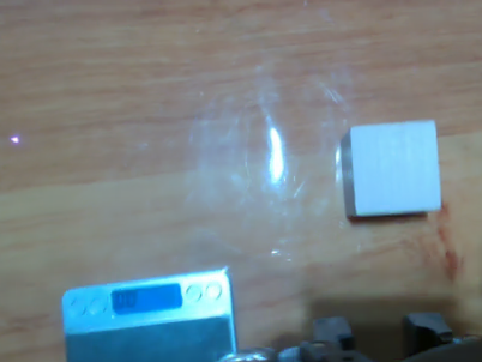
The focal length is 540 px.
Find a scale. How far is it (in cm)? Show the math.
Position in the image: (148, 326)
Opposite edges: (67, 358), (234, 336)
Size in the image = √((234 - 67)² + (358 - 336)²) = 168 px
Real size ≈ 10.4 cm
Distance = focal length × real size / size in the image = 540 × 10.4 / 168 = 33.4 cm
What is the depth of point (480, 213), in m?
0.356
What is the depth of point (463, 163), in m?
0.357
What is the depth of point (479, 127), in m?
0.358
